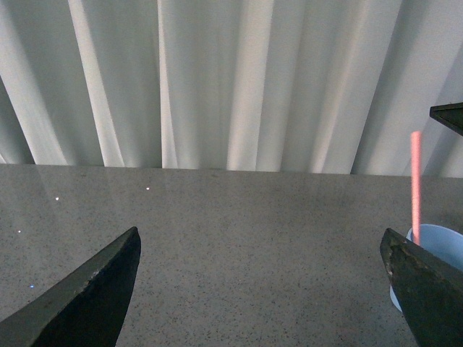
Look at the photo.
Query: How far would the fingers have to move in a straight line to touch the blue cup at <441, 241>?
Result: 14.1 in
